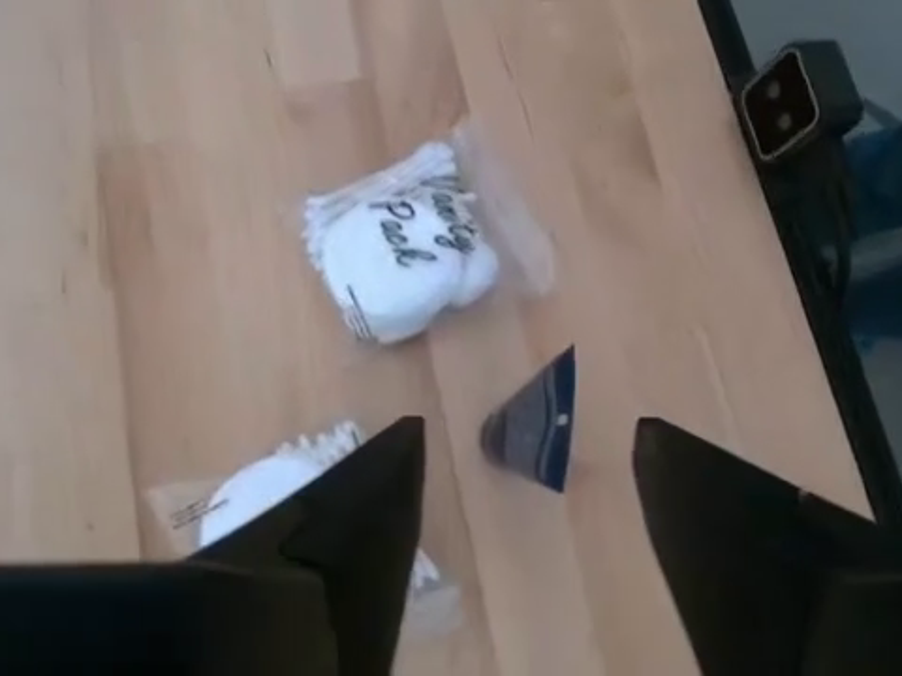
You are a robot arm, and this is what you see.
**Question:** If the gripper's lateral error is its position minus the white crinkly packet at x=408, y=245's, with leftward positive in the camera view, is that error positive or negative?
**Answer:** negative

**Question:** In pixel coordinates with the origin at the top-left and y increasing downward, which has the smaller y value: the small dark blue sachet at x=534, y=423 or the white crinkly packet at x=408, y=245?
**Answer:** the white crinkly packet

